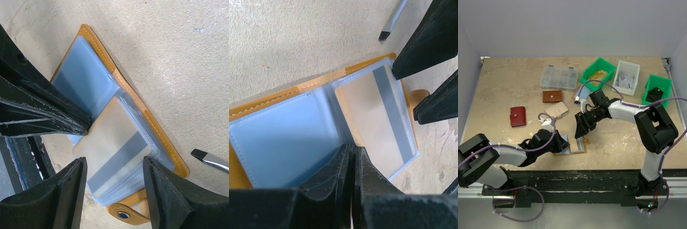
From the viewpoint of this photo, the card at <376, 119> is 0.155 metres away.
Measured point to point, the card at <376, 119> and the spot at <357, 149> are 0.032 metres apart.
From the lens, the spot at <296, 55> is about 0.136 metres away.
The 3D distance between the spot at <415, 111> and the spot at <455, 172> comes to 0.195 metres.
